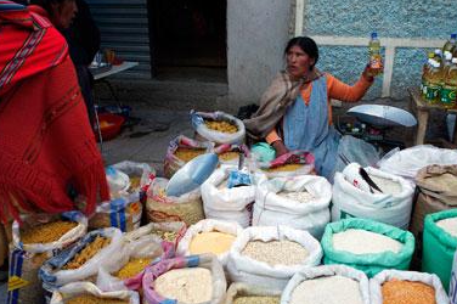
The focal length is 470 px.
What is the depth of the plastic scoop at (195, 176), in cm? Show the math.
Endpoints: (167, 195), (217, 154)
Real size ≈ 41.9 cm
Apparent size = sqrt((217 - 167)^2 + (195 - 154)^2) = 65 px
Distance = focal length * real size / apparent size = 470 * 41.9 / 65 = 303.0 cm
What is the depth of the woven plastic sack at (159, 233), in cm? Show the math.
Endpoints: (125, 235), (183, 235)
Real size ≈ 34.5 cm
Apparent size = 183 - 125 = 58 px
Distance = focal length * real size / apparent size = 470 * 34.5 / 58 = 279.6 cm
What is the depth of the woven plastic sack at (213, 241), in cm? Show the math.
Endpoints: (176, 252), (242, 229)
Real size ≈ 40.8 cm
Apparent size = sqrt((242 - 176)^2 + (252 - 229)^2) = 70 px
Distance = focal length * real size / apparent size = 470 * 40.8 / 70 = 273.9 cm
